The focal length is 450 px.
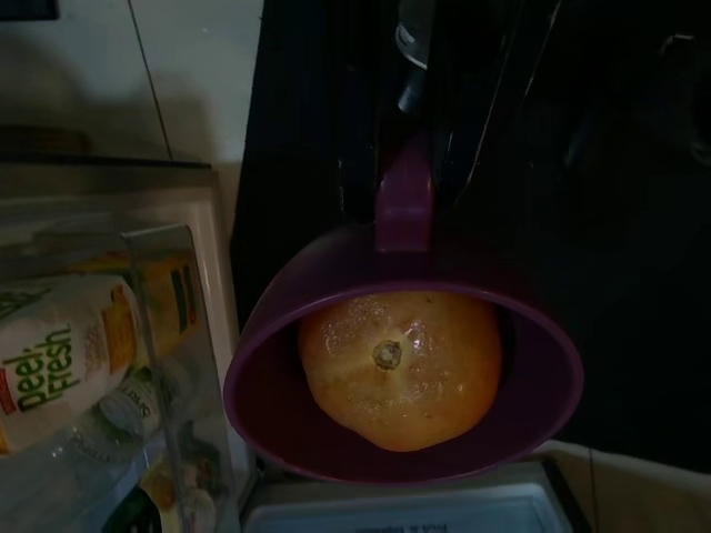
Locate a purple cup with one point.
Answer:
(279, 389)

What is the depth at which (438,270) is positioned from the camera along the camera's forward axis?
0.263ft

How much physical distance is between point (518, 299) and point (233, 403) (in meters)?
0.086

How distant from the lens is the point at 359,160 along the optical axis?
7.1cm

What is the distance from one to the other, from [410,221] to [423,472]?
0.098 meters

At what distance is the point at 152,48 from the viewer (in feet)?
1.966

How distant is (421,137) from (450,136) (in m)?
0.011

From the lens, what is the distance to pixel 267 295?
12.5 cm

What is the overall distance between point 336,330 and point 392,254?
0.039m

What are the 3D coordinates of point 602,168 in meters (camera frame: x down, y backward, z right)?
(-0.107, -0.518, 0.284)

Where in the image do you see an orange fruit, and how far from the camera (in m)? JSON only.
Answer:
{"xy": [400, 368], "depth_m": 0.119}

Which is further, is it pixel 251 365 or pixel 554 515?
pixel 554 515

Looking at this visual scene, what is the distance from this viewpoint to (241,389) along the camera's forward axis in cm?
12.3

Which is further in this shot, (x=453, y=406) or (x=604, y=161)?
(x=604, y=161)

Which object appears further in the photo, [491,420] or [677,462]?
[677,462]

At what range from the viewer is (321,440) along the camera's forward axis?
14.2 centimetres

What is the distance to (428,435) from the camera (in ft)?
0.418

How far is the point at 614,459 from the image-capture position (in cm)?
60.6

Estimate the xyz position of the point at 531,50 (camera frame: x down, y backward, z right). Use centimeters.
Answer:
(-2.9, -6.1, 2.4)
